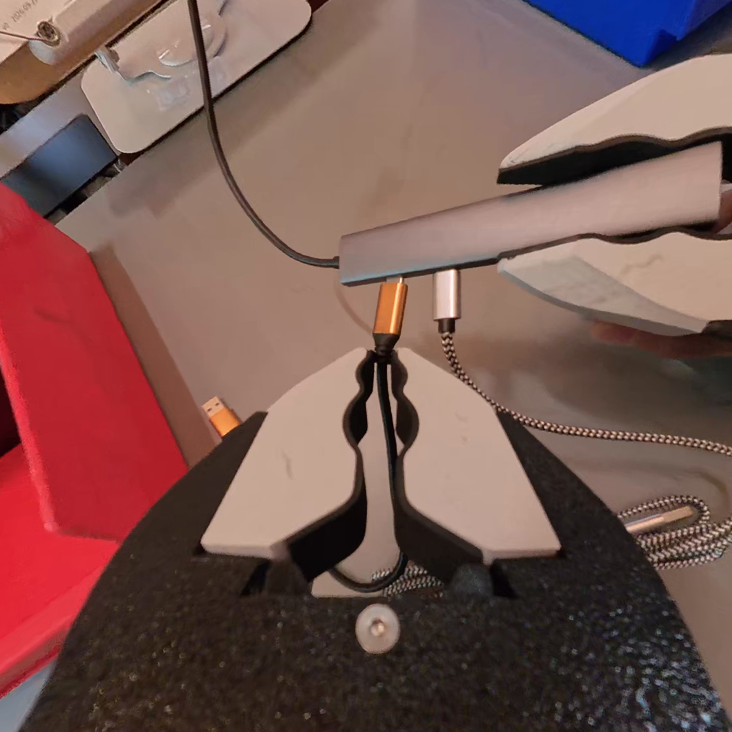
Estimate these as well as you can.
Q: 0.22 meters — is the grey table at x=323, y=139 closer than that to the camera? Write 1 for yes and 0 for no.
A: 0
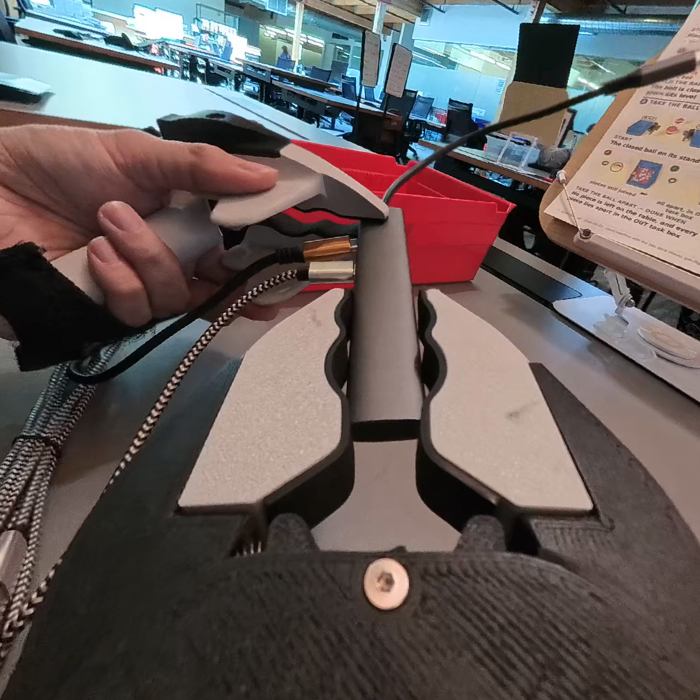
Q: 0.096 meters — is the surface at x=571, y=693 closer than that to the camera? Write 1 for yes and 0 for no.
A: 1
